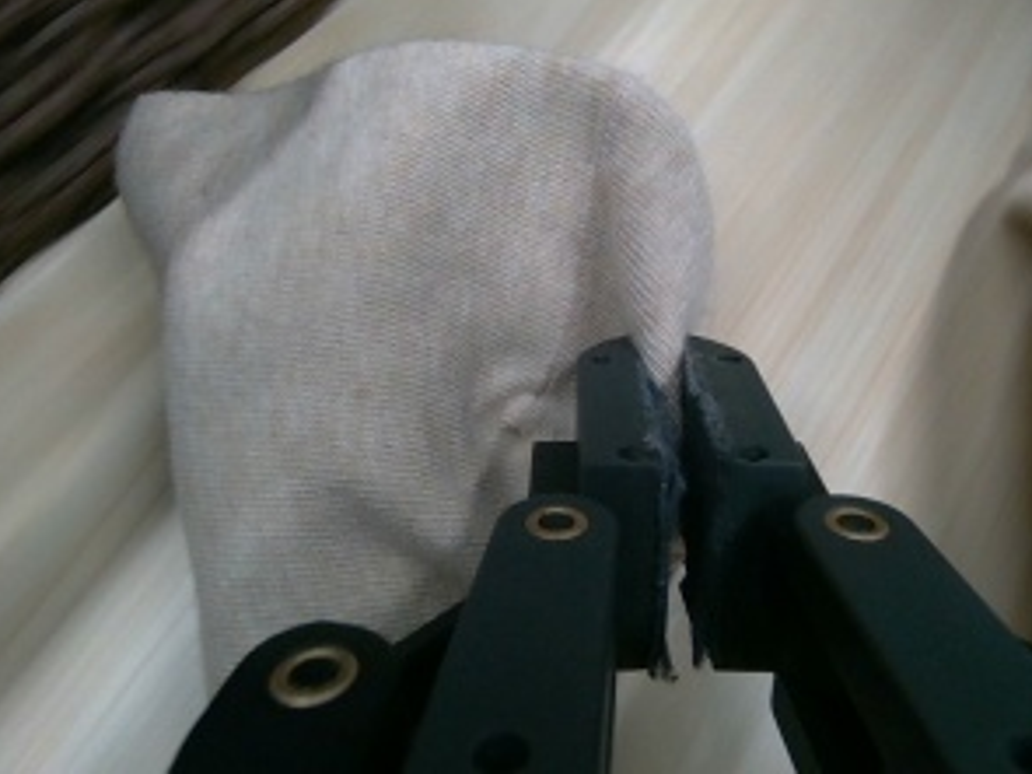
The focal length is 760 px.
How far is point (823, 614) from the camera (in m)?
0.062
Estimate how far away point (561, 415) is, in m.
0.099
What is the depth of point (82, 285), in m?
0.123
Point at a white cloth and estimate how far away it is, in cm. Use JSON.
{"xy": [425, 218], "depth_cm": 10.2}
